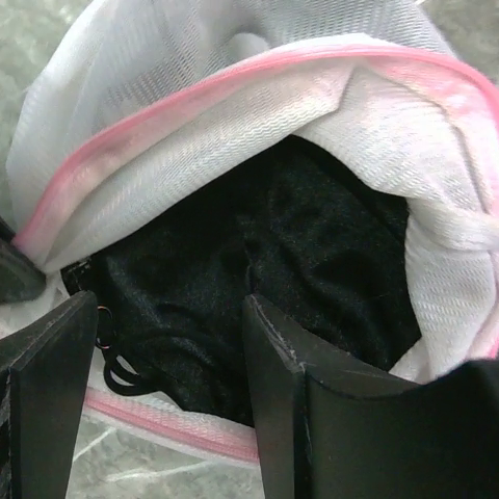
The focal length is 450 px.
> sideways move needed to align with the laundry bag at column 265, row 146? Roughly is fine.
right 30 millimetres
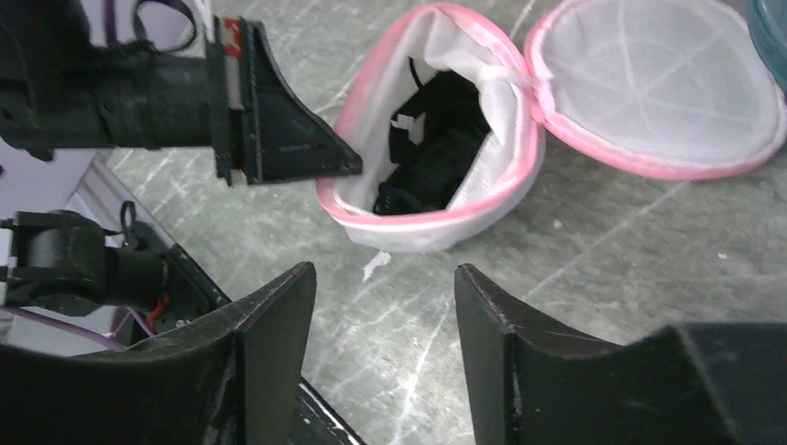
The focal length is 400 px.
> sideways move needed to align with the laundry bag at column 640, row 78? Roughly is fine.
right 169 millimetres
